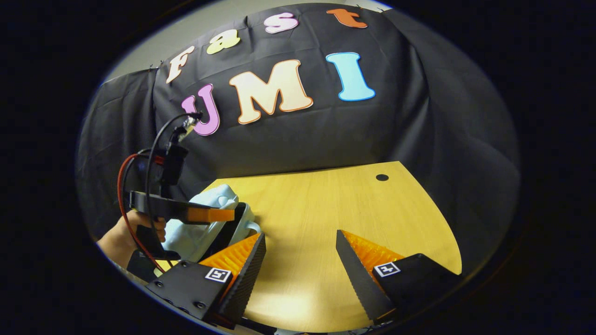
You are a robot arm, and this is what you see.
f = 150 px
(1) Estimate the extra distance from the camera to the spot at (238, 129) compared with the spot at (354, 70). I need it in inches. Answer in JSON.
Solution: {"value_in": 7.3}
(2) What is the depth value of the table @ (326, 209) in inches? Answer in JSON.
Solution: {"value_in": 19.8}
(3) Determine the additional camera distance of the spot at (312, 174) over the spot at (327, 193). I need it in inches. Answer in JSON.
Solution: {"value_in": 6.5}
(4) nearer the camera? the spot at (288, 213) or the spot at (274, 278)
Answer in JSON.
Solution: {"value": "spot at (274, 278)"}
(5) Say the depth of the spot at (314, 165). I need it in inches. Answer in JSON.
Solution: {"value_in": 31.0}
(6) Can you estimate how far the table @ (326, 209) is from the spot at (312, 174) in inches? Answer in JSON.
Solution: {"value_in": 11.3}
